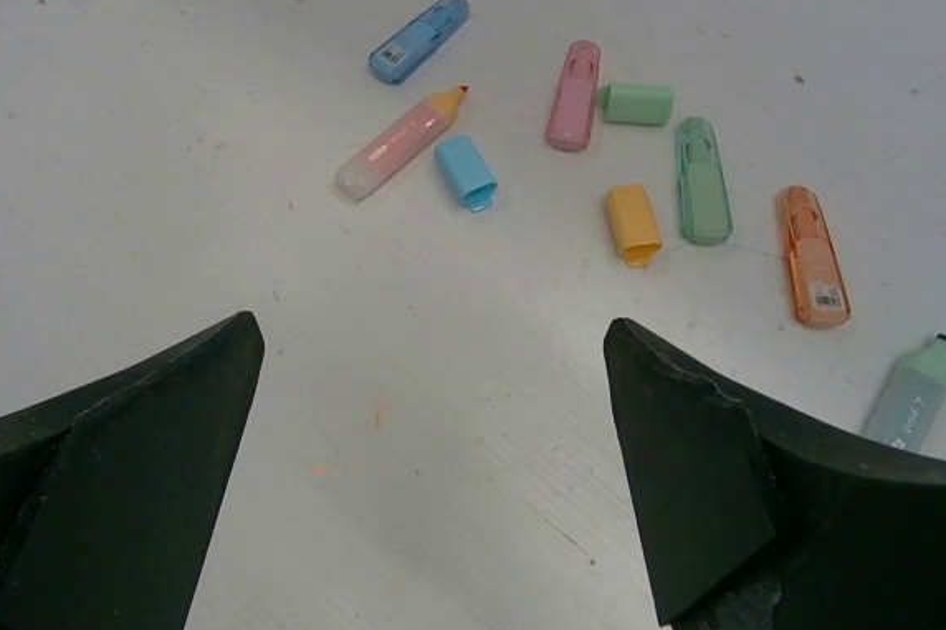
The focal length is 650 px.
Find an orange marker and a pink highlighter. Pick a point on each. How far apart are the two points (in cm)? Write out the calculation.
Orange marker: pixel (819, 296), depth ≈ 33.7 cm
Pink highlighter: pixel (569, 123), depth ≈ 39.1 cm
Difference across the image ≈ 15.9 cm
Depth difference = 39.1 − 33.7 = 5.4 cm
Distance = √(difference across the image² + depth difference²) = √(15.9² + 5.4²) = 16.8 cm
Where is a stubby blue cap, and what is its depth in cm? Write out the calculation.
Location: (463, 167)
Edge pixels: (446, 139), (487, 207)
Span in the image = √((487 − 446)² + (207 − 139)²) = 79 px
Actual span ≈ 4.7 cm
Distance = focal length × actual span / span in the image = 650 × 4.7 / 79 = 38.7 cm
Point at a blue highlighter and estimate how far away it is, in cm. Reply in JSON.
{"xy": [394, 62], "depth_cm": 41.4}
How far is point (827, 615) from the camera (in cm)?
6.6
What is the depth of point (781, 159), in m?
0.393
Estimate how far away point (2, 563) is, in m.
0.066
